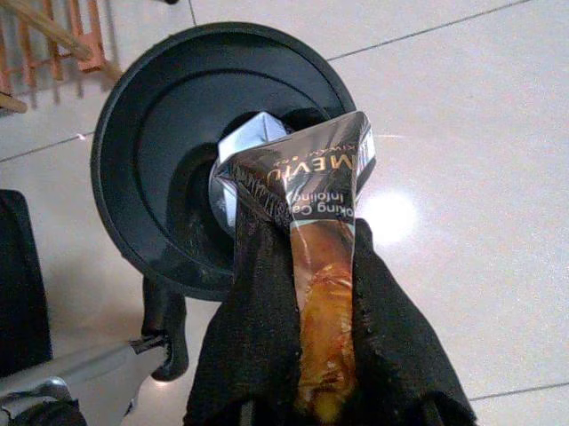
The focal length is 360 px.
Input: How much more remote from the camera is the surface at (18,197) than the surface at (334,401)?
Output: by 52.5cm
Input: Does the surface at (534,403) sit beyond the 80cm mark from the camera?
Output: No
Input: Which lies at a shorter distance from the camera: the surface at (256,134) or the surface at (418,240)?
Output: the surface at (256,134)
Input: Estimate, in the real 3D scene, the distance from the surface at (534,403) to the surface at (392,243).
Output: About 29.3cm.
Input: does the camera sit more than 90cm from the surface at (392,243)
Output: No
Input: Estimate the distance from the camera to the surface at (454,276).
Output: It's 53.6cm away.
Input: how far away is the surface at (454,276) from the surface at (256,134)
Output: Looks like 35.9cm.
